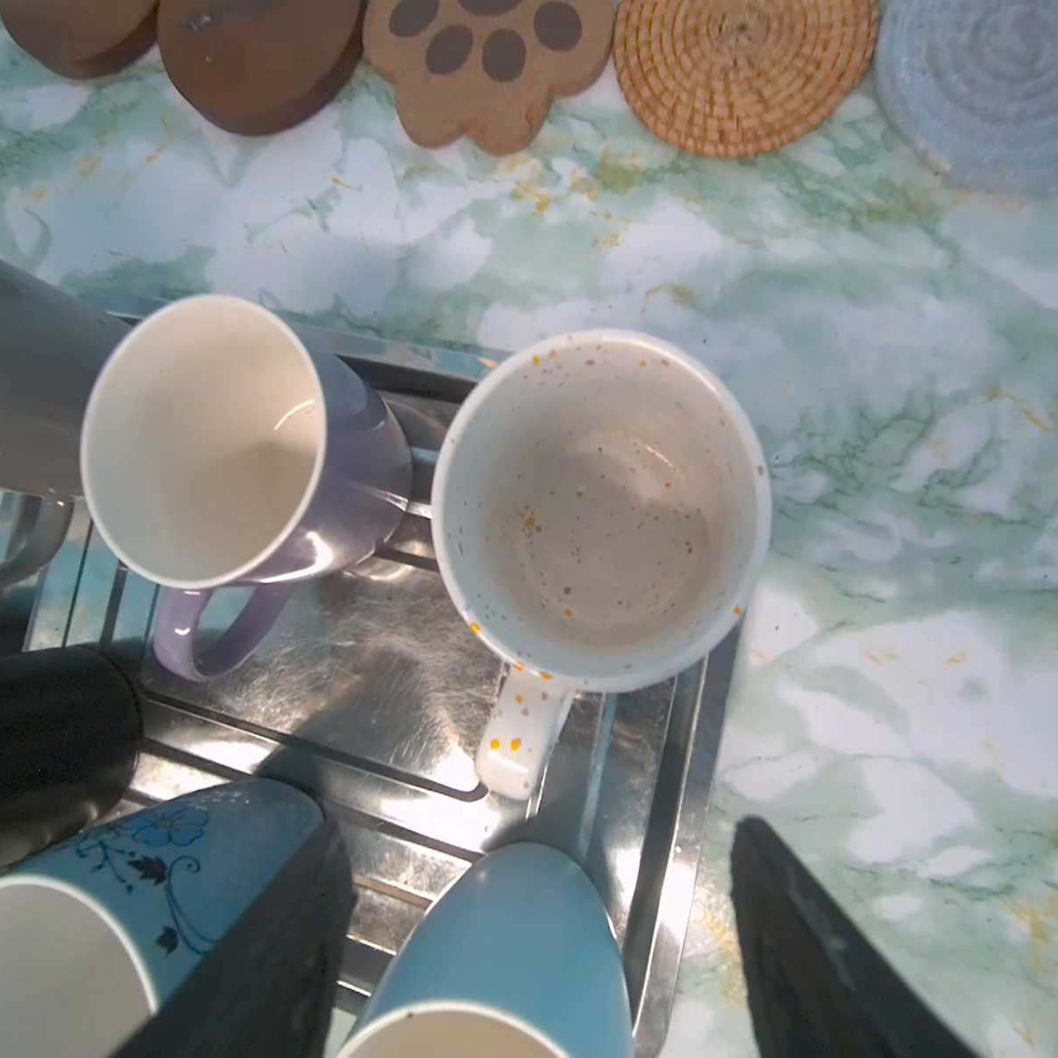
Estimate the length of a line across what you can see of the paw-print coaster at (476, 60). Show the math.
Physical span ≈ 10.0 cm
Opposite edges: (383, 77), (597, 77)
Span in the image = 597 − 383 = 214 px
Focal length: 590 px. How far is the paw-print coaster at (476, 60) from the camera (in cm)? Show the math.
Distance = focal length × physical span ÷ span in the image = 590 × 10.0 ÷ 214 = 27.6 cm
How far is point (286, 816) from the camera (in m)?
0.234
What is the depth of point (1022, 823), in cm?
21.6
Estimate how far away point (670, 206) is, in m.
0.255
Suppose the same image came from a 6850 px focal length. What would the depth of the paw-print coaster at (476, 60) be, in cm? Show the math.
Distance = focal length × physical span ÷ span in the image = 6850 × 10.0 ÷ 214 = 320.1 cm
